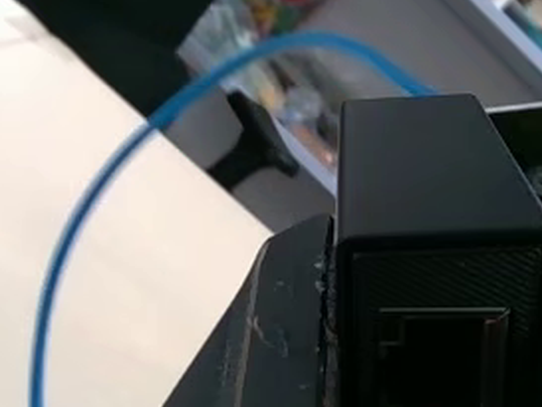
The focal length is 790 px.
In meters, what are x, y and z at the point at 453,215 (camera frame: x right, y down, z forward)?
(0.017, 0.001, 0.071)

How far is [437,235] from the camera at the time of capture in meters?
0.069

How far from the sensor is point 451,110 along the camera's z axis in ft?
0.330

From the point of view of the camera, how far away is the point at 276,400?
0.201 feet

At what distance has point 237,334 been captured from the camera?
7.3cm

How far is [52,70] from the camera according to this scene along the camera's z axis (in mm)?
578

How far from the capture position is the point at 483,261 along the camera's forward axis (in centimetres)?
6.8

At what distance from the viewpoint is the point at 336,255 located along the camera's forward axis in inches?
2.77

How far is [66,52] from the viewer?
0.623 metres

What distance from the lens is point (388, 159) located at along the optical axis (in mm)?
87
